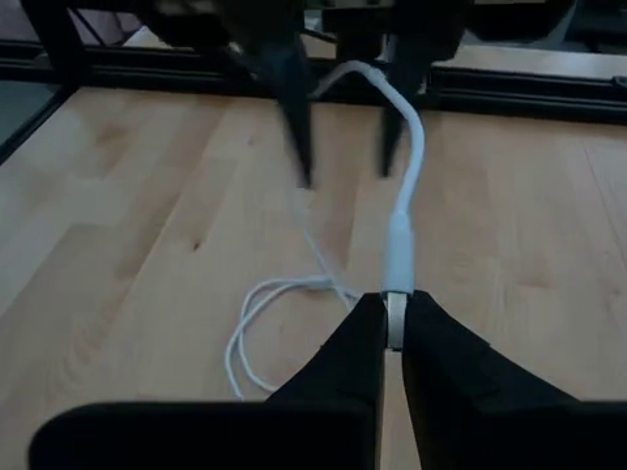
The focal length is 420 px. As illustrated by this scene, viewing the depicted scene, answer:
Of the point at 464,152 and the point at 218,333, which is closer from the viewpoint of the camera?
the point at 218,333

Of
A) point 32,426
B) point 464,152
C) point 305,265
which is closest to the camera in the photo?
point 32,426

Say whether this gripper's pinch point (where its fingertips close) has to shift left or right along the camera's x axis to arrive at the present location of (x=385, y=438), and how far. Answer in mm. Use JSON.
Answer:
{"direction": "right", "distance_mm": 25}

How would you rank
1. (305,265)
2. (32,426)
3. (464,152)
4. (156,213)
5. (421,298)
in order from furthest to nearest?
1. (464,152)
2. (156,213)
3. (305,265)
4. (32,426)
5. (421,298)

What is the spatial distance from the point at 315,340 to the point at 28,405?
191 millimetres

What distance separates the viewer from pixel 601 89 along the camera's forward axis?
0.480 metres

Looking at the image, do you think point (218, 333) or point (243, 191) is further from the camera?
point (243, 191)

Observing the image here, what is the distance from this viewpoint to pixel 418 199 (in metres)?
0.401

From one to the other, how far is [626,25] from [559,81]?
2.401 m

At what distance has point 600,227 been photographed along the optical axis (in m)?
0.365

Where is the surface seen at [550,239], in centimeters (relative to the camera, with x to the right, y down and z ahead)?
(21.0, 0.4, 36.0)

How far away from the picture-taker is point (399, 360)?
0.314 feet

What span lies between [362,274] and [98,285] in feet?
0.693

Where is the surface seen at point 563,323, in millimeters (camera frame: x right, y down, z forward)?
(190, 67, 307)

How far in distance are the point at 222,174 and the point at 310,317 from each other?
0.188m

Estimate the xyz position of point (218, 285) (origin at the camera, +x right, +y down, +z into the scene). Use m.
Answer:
(-0.075, 0.040, 0.348)

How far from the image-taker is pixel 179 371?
30.2cm

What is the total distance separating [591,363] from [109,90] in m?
0.584

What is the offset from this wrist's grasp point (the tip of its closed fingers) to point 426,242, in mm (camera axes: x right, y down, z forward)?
(78, -13, 258)

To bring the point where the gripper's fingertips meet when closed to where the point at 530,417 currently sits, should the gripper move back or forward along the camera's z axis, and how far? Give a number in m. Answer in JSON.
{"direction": "back", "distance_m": 0.067}

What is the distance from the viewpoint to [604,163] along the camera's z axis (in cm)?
42.0

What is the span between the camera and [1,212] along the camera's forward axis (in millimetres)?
413

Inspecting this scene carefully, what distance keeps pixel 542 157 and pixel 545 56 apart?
8.34 inches

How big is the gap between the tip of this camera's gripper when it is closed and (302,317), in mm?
222

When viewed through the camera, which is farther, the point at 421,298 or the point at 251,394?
the point at 251,394

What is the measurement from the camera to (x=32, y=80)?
0.562m

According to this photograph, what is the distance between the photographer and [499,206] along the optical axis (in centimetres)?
38.9
